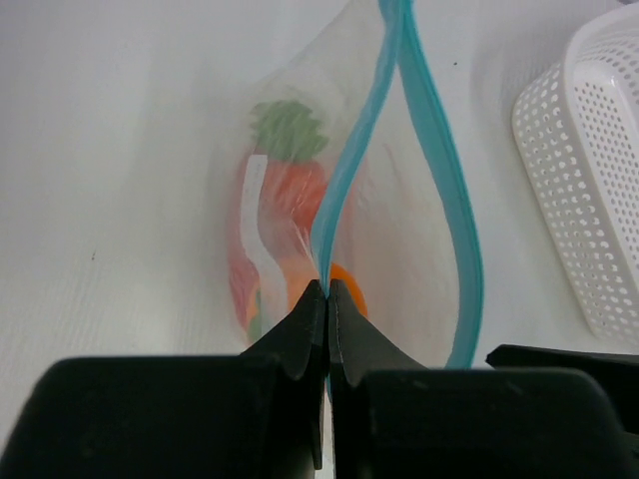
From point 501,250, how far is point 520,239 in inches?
1.14

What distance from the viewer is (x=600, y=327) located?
39.8 centimetres

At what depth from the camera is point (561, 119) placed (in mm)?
335

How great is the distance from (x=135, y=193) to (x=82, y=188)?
34mm

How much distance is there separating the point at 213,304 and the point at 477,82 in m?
0.338

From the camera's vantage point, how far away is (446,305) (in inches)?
14.24

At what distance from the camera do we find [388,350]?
84 mm

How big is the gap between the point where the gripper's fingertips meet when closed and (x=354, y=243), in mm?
187

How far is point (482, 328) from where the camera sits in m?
0.372

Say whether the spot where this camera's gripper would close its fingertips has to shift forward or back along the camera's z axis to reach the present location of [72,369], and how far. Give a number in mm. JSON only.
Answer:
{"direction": "back", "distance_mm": 115}

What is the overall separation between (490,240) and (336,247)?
6.47 inches

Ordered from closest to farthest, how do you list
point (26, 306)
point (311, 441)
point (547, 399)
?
point (547, 399) → point (311, 441) → point (26, 306)

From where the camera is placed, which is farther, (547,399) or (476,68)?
(476,68)

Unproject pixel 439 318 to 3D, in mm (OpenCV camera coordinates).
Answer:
(106, 72, 357)

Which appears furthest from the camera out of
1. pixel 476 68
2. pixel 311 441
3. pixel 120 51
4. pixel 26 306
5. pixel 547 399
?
pixel 476 68

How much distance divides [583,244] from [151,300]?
1.264 feet

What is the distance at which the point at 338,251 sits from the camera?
32.9cm

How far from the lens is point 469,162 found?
0.385 metres

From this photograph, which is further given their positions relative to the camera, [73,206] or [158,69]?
[158,69]

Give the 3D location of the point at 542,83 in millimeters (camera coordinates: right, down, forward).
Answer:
(202, -145, 357)

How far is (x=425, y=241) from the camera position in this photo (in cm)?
36.1

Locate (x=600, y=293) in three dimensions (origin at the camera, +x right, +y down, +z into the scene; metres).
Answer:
(0.268, 0.052, 0.375)

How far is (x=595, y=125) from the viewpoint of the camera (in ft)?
1.479

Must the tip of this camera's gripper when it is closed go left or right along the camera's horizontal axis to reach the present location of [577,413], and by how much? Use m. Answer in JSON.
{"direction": "right", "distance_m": 0.019}

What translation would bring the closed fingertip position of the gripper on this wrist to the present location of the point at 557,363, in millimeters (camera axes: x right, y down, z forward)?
(114, 42, 41)

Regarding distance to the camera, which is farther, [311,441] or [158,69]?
[158,69]

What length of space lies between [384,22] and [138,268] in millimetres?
305
